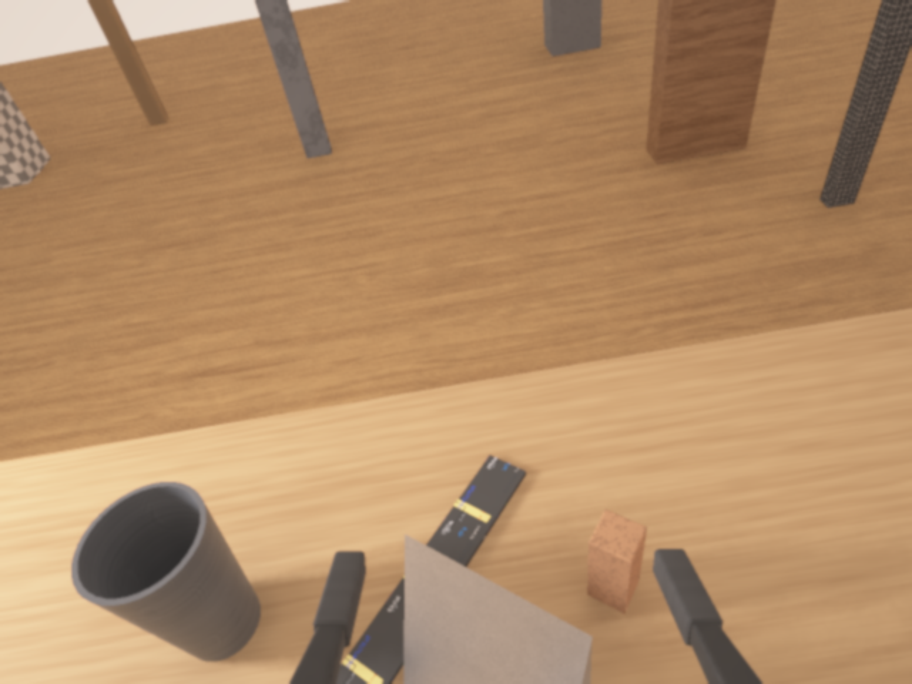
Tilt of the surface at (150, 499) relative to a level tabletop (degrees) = 84
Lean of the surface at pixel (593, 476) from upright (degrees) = 90
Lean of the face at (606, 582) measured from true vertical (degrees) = 0
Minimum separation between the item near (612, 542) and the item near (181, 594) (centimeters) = 19.0
